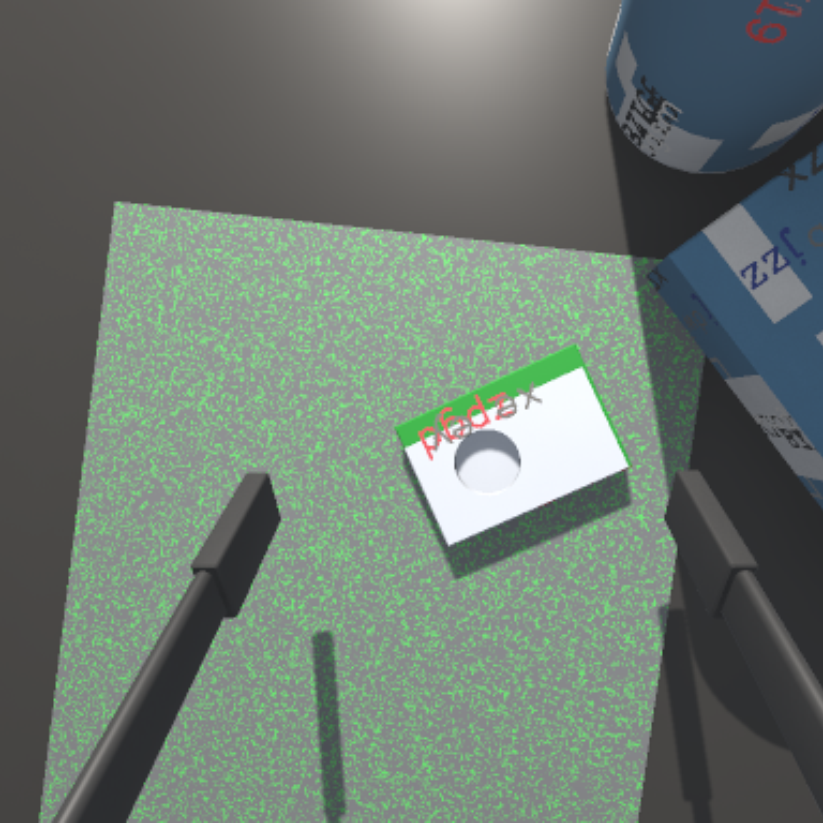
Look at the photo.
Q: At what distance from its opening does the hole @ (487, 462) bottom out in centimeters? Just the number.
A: 0.5
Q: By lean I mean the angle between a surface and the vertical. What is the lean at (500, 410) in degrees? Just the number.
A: 90
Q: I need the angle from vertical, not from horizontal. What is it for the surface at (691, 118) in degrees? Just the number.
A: 0
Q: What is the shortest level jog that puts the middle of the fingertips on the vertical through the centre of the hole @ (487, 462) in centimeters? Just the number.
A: 0.8
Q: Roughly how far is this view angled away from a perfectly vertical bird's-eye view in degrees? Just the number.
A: 11
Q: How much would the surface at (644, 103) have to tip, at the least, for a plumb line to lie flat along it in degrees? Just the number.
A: 0
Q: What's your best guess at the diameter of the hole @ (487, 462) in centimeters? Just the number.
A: 2.1
